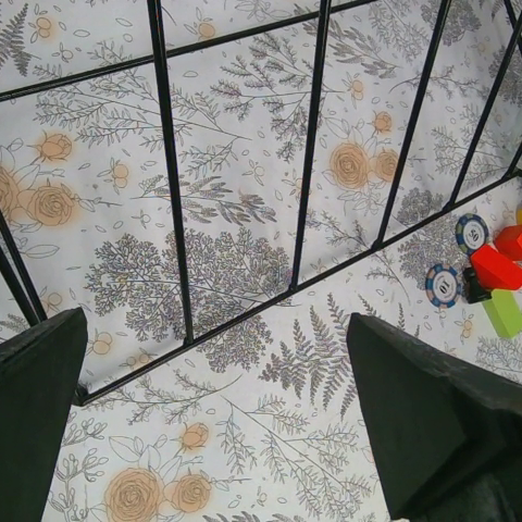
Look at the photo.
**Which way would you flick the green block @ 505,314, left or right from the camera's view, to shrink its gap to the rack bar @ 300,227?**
left

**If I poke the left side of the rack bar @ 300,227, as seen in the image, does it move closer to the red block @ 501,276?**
yes

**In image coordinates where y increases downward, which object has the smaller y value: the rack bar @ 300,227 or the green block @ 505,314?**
the rack bar

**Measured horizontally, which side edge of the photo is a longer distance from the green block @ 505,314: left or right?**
left

